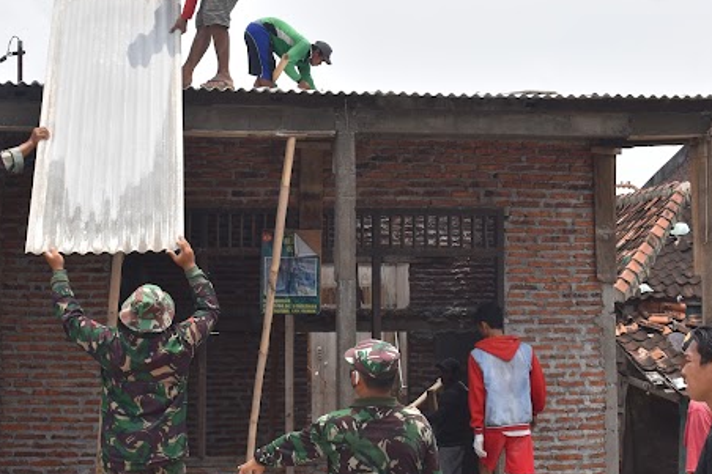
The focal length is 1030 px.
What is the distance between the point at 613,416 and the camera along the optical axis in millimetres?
8749

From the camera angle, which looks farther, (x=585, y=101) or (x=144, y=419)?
(x=585, y=101)

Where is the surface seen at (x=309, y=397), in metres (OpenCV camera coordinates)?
(-0.39, 1.36, 8.78)

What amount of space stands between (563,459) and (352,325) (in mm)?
2875

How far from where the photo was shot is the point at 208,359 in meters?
9.59

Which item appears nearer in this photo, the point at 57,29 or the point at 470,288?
the point at 57,29

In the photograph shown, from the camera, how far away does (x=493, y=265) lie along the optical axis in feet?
28.7

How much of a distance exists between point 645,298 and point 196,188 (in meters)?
7.03

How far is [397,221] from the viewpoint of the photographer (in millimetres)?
8615

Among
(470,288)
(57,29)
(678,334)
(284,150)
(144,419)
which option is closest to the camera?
(144,419)

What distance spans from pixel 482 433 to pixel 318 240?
2.04 metres

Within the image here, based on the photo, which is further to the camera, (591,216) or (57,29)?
(591,216)

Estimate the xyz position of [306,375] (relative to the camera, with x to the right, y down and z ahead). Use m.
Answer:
(-0.42, 1.16, 8.72)

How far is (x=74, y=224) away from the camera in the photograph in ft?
19.4

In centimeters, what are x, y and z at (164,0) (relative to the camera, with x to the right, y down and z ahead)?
(-136, -168, 728)

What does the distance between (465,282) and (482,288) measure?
0.99 m

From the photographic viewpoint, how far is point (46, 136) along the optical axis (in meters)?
6.22

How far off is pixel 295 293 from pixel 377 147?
1.39 m

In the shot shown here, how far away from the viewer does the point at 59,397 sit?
26.7 ft

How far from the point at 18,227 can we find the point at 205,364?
72.3 inches

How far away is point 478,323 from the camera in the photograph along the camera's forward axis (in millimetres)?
7577

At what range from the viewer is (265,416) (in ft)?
29.7

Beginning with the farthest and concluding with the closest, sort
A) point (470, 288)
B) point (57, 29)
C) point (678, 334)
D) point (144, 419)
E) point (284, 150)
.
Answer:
point (678, 334), point (470, 288), point (284, 150), point (57, 29), point (144, 419)
